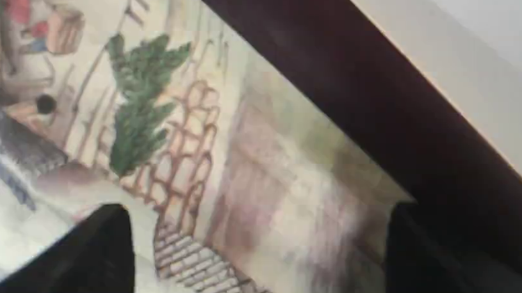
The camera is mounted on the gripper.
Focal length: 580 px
Question: Based on the hand-eye camera, up or down to aim at the glossy guard at (x=354, y=73)?
Answer: up

Question: Is the gripper to the left of the glossy guard at (x=354, y=73) in the image? Reply YES or NO.
Answer: YES

Question: Quick check: fingertips to the glossy guard at (x=354, y=73), along the approach axis, how far? (in cm)
Answer: 1.4 centimeters

